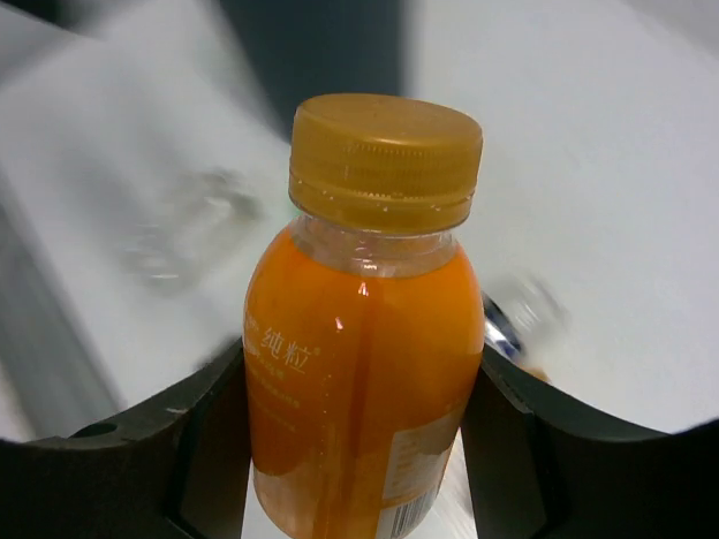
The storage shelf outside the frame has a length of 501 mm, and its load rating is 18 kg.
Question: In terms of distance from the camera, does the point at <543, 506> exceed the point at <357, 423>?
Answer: No

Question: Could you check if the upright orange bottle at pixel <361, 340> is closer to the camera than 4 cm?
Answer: No

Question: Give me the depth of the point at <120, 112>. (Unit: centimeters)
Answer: 53.1 cm

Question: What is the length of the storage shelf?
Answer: The storage shelf has a length of 501 mm.

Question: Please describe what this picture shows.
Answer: A capped bottle with an orange body is positioned between two black gripper fingers, above a pale surface with blurred objects in the background.

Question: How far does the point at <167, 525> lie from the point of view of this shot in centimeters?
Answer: 7.4 cm

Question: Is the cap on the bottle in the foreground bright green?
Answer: No, it is golden-yellow.

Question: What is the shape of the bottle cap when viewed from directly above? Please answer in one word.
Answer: Round

